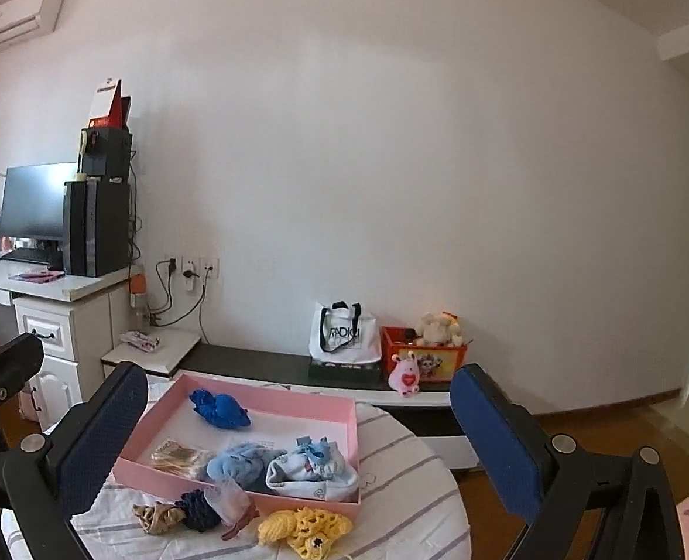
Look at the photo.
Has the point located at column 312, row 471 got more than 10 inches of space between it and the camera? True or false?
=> true
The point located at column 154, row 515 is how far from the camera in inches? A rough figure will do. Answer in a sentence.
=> The camera is separated from the point located at column 154, row 515 by 11 inches.
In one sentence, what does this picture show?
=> A room seen between two dark gripper jaws, with a striped round table holding a pink tray of soft fabric items, a computer desk on the left, and a bag and toys on a low cabinet by a plain wall.
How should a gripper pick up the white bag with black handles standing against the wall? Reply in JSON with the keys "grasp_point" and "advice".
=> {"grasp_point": "the black handles at the top", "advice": "Close on both handles together and lift straight up slowly, since the bag is soft and may have things inside."}
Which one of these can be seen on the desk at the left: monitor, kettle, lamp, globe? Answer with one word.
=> Monitor
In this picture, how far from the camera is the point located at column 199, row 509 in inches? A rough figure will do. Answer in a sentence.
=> The point located at column 199, row 509 has a depth from the camera of 12 inches.
